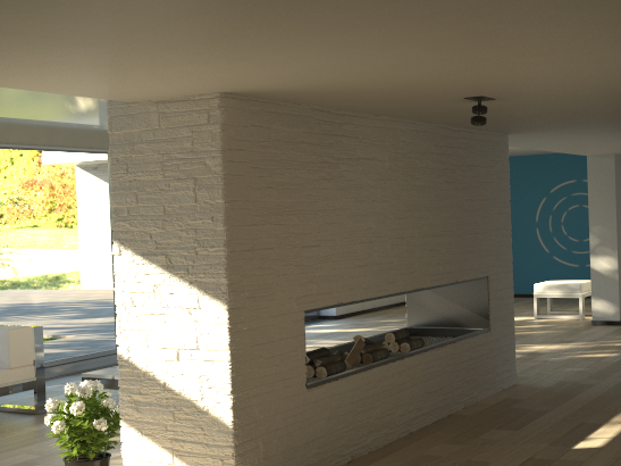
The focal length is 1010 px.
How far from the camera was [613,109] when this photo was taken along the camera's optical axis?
612 centimetres

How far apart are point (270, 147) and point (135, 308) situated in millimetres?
1030

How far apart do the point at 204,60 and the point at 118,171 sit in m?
1.40

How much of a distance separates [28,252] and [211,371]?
478cm

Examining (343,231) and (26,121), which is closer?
(343,231)

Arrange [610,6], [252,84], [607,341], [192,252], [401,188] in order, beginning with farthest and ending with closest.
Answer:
1. [607,341]
2. [401,188]
3. [192,252]
4. [252,84]
5. [610,6]

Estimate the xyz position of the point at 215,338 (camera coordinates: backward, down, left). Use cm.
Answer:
(-470, 49, 44)

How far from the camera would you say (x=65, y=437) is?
5124 millimetres

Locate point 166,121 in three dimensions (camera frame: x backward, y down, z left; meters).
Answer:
(-4.81, -0.53, 0.68)

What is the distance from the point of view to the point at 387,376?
19.6 ft

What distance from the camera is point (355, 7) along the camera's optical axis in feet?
9.38

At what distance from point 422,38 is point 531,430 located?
349cm

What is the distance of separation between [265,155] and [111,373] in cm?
294

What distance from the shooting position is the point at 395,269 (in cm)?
611

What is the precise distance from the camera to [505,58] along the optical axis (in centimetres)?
391

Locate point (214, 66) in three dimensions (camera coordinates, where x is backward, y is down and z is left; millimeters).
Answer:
(-3869, -636, 368)

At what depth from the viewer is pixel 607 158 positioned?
37.3 feet

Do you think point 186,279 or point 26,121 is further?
point 26,121

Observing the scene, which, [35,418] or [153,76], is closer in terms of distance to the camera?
[153,76]

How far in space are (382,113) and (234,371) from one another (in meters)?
1.93

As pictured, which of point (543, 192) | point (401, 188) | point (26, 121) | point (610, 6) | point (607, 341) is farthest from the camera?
point (543, 192)

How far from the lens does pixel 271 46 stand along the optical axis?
345 cm

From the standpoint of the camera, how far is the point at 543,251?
15329 millimetres
